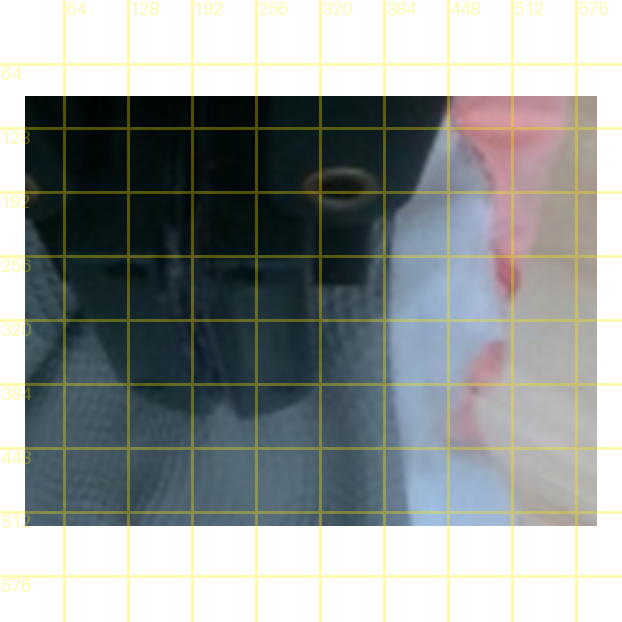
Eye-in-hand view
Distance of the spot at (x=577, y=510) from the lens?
0.23 metres
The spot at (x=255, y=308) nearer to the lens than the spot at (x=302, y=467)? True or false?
True
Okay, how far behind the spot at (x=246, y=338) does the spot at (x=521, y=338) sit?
0.12 metres
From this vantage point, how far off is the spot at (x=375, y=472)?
0.11 metres
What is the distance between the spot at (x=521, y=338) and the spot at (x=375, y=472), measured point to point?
0.11 metres
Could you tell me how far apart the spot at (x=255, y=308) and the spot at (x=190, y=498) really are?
0.04 metres
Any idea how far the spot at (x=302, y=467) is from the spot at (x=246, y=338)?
0.03 metres
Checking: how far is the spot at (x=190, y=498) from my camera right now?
0.12 metres
